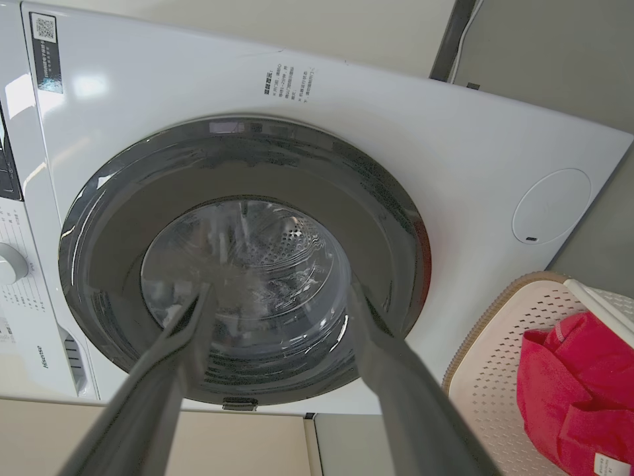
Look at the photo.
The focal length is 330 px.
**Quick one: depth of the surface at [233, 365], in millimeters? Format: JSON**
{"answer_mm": 505}

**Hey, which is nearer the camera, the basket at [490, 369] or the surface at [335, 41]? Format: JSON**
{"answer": "basket at [490, 369]"}

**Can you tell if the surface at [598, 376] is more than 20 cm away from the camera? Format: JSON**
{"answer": true}

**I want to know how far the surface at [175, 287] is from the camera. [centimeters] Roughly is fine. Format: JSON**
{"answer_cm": 42}

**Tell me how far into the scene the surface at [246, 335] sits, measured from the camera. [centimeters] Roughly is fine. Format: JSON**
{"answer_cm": 49}

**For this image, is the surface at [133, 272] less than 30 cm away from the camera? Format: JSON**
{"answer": false}

